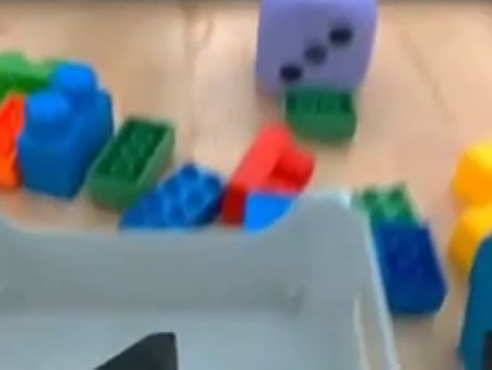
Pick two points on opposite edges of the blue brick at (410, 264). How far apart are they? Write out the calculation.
Real span ≈ 5.1 cm
Endpoints: (402, 224), (420, 313)
Span in the image = √((420 - 402)² + (313 - 224)²) = 91 px
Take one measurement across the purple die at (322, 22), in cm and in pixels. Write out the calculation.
Real span ≈ 7.7 cm
Endpoints: (259, 22), (375, 22)
Span in the image = 375 - 259 = 116 px
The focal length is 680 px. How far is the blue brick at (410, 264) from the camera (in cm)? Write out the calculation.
Depth = focal length × real span / span in the image = 680 × 5.1 / 91 = 38.1 cm
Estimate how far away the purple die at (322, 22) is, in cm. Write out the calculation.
Depth = focal length × real span / span in the image = 680 × 7.7 / 116 = 45.1 cm
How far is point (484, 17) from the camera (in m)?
0.604
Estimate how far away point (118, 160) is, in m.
0.406
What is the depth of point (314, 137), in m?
0.458
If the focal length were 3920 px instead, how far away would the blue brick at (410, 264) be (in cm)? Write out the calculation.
Depth = focal length × real span / span in the image = 3920 × 5.1 / 91 = 219.7 cm
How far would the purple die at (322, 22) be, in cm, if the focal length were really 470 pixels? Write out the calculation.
Depth = focal length × real span / span in the image = 470 × 7.7 / 116 = 31.2 cm
